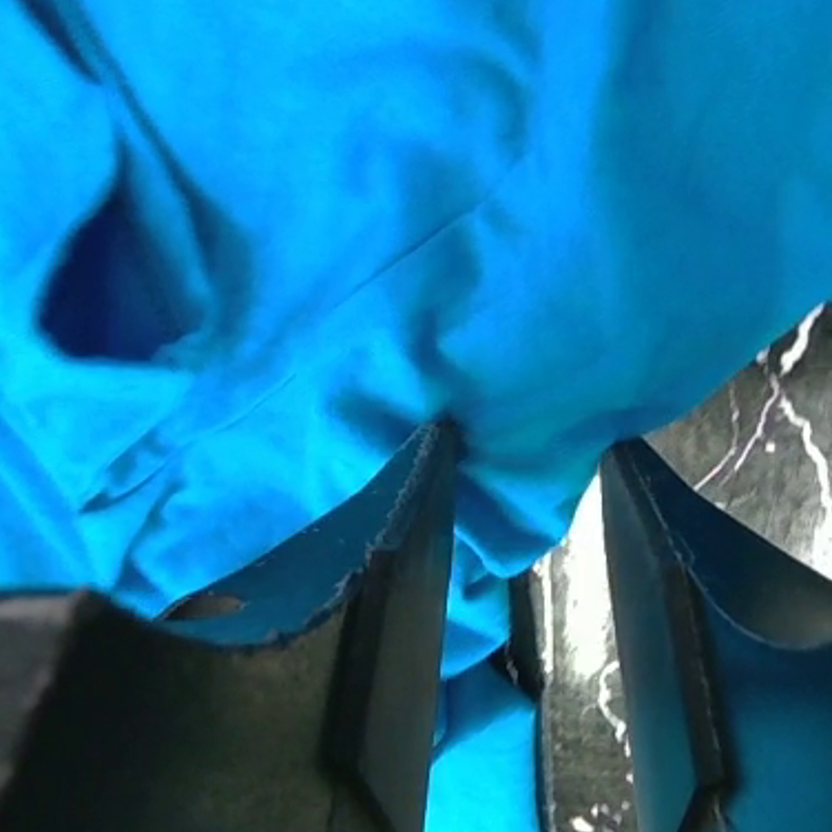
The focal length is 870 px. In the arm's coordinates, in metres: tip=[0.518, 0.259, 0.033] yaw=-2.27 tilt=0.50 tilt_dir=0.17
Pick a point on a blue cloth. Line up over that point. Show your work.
Blue cloth: at (514, 100)
Spot straight below the gripper: (525, 438)
Offset right in the image ≈ -0.002 m
Offset up in the image ≈ 0.057 m
Image right, in the arm's axes = (cos(yaw), sin(yaw)) = (cos(-2.27), sin(-2.27)) = (-0.644, -0.765)
Image up, in the arm's axes = (-sin(yaw), cos(yaw)) = (0.765, -0.644)
Move = offset right × image right + offset up × image up = -0.002 × (-0.644, -0.765) + 0.057 × (0.765, -0.644) = (0.045, -0.035) m
Goal = tip + move = (0.518, 0.259) + (0.045, -0.035) = (0.563, 0.224) m
Length of the move = √(0.045² + (-0.035)²) = 0.057 m
Lined up before the move (within 0.02 m)? 0.057 ≥ 0.02, so no
